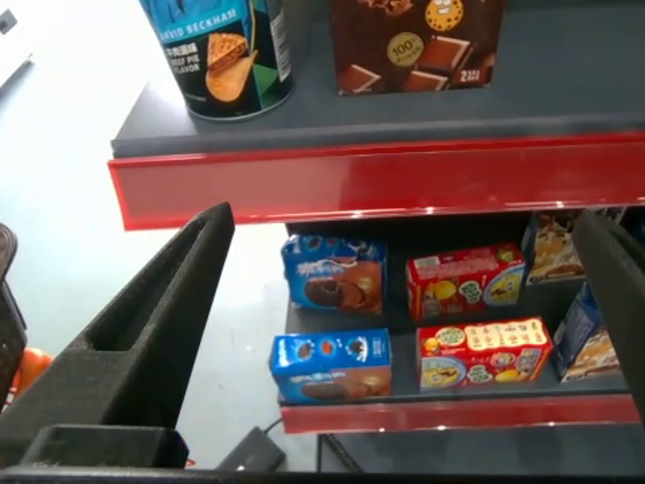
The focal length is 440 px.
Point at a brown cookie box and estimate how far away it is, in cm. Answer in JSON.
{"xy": [370, 22], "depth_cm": 22.6}
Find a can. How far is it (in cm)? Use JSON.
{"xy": [223, 41], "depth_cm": 22.4}
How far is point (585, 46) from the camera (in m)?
0.28
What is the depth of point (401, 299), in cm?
64.5
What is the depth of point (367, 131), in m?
0.24
